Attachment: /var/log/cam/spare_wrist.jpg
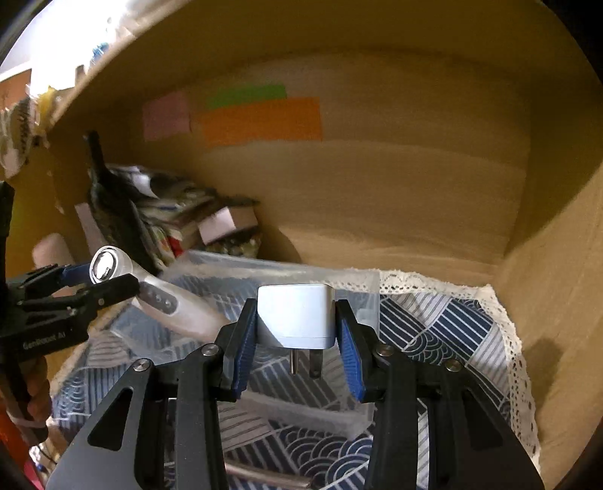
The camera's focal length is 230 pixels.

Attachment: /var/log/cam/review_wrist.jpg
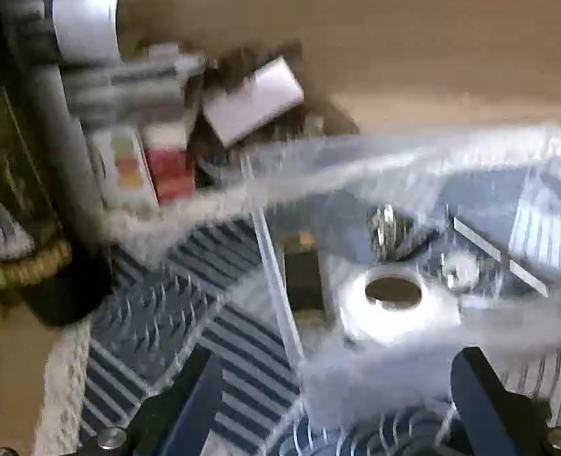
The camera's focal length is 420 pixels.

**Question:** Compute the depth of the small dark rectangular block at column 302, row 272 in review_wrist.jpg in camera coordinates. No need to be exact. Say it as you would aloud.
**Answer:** twenty-seven centimetres

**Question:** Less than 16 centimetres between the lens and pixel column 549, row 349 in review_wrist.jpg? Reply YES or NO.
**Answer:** NO

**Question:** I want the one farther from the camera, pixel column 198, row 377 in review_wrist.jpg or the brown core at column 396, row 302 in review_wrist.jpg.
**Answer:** the brown core at column 396, row 302 in review_wrist.jpg

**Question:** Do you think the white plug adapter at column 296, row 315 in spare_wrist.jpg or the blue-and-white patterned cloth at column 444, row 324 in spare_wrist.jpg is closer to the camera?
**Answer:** the white plug adapter

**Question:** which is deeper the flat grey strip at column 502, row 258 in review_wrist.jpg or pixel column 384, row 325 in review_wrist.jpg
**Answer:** the flat grey strip at column 502, row 258 in review_wrist.jpg

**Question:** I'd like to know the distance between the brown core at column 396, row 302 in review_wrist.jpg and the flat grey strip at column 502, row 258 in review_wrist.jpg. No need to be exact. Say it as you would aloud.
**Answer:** twelve centimetres

